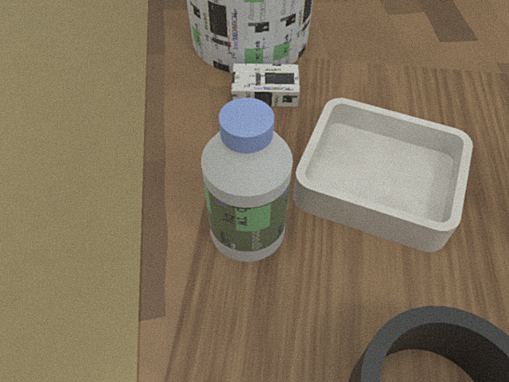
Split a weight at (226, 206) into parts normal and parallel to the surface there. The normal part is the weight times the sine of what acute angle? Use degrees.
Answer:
~0°
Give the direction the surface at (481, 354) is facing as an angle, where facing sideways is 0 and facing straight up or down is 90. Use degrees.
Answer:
~0°
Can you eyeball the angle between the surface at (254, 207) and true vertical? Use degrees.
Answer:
~1°
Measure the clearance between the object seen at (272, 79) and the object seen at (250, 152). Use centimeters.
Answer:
~10.2 centimeters
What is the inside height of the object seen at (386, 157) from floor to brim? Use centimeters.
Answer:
~2.3 centimeters
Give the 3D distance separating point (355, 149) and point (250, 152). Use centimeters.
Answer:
~15.8 centimeters
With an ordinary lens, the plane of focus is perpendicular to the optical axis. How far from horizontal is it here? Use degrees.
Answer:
~36°
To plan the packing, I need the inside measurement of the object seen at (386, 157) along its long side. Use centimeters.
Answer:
~10.5 centimeters
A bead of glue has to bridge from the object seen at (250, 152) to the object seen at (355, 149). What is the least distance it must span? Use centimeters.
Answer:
~1.5 centimeters
